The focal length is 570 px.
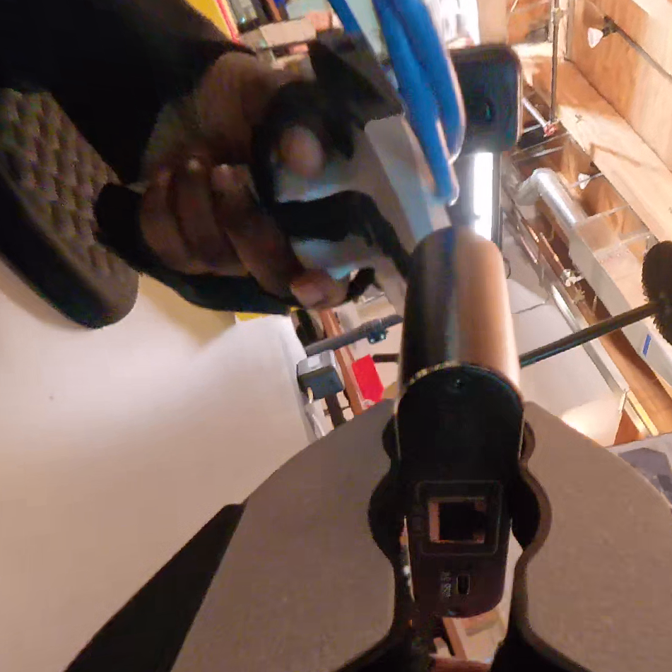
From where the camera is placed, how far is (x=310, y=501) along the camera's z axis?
9.4 cm

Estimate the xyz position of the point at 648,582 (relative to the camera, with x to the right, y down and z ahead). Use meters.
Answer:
(0.043, 0.034, 0.067)

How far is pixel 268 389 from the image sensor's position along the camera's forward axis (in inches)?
25.57

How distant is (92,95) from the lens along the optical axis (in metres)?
0.28

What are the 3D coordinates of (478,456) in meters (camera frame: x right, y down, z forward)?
(0.026, 0.022, 0.098)

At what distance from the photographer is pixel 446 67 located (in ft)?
0.49

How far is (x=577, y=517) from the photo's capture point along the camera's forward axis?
8.2 centimetres

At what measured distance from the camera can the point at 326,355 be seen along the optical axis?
0.91 m

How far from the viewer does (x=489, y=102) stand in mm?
280

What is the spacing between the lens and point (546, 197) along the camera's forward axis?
15.927 feet

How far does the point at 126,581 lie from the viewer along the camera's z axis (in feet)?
0.77
